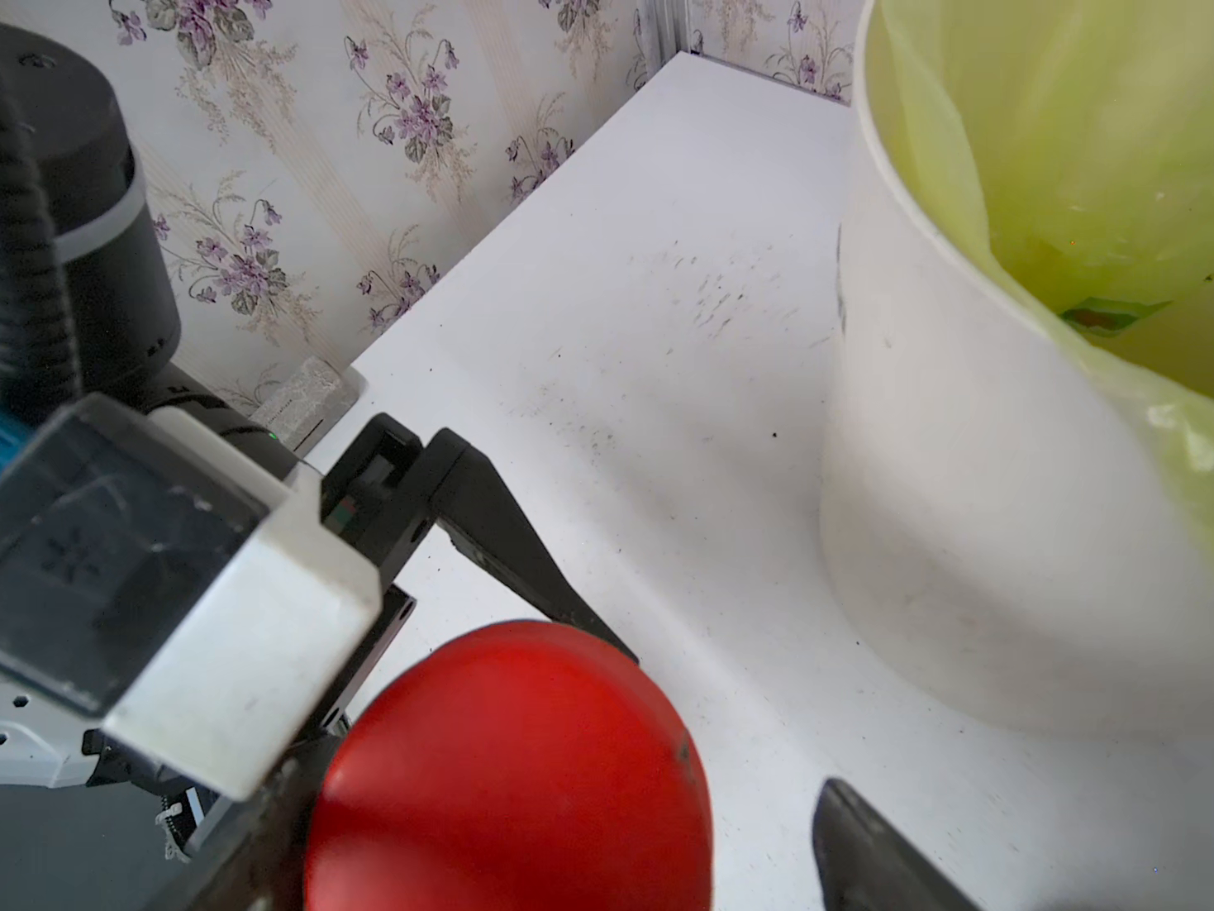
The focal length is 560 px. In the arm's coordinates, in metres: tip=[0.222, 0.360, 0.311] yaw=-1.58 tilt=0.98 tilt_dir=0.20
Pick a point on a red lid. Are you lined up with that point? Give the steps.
Red lid: at (509, 838)
Spot straight below the gripper: (559, 810)
Offset right in the picture: about -0.005 m
Offset up in the picture: about -0.004 m
Picture right, in the arm's axes = (cos(yaw), sin(yaw)) = (cos(-1.58), sin(-1.58)) = (-0.009, -1.000)
Picture up, in the arm's axes = (-sin(yaw), cos(yaw)) = (1.000, -0.009)
Move = offset right * picture right + offset up * picture up = -0.005 * (-0.009, -1.000) + (-0.004) * (1.000, -0.009) = (-0.004, 0.005) m
New position = tip + move = (0.222, 0.360) + (-0.004, 0.005) = (0.218, 0.365) m
Distance to move = sqrt((-0.004)^2 + 0.005^2) = 0.006 m
Lined up (within 0.02 m)? 0.006 < 0.02, so yes
